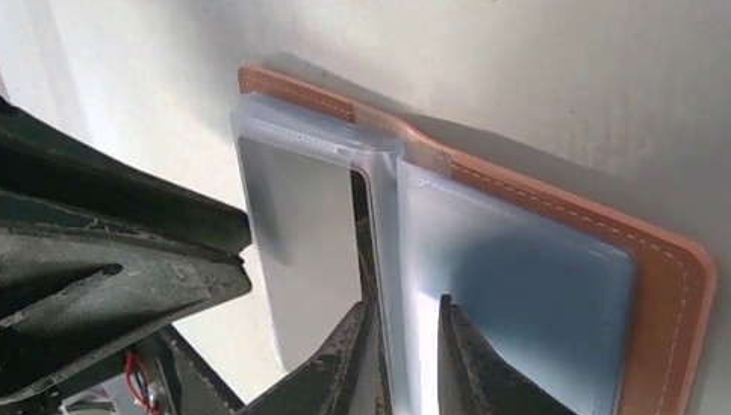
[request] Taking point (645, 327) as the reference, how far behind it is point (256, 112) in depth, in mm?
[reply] Around 79 mm, I think.
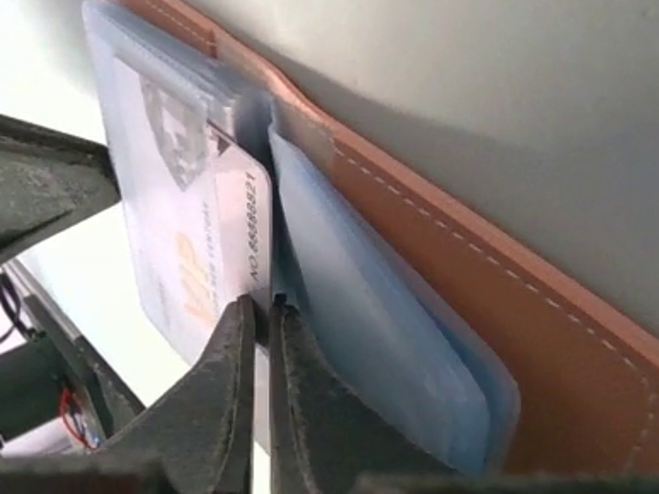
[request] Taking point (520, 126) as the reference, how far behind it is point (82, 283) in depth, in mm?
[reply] Around 298 mm, I think.
